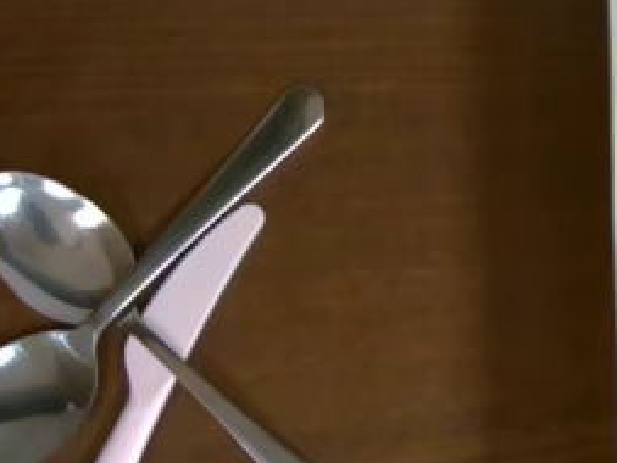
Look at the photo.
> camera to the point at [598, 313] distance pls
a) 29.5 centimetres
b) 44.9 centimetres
a) 29.5 centimetres
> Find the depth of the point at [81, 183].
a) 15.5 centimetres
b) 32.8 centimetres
b) 32.8 centimetres
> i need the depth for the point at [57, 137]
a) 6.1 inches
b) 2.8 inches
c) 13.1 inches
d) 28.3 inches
c) 13.1 inches
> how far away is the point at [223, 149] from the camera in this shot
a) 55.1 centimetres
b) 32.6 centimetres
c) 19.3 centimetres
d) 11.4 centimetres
b) 32.6 centimetres
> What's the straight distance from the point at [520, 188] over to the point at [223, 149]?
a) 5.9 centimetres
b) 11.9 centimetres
b) 11.9 centimetres
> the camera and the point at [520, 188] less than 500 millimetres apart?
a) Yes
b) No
a) Yes
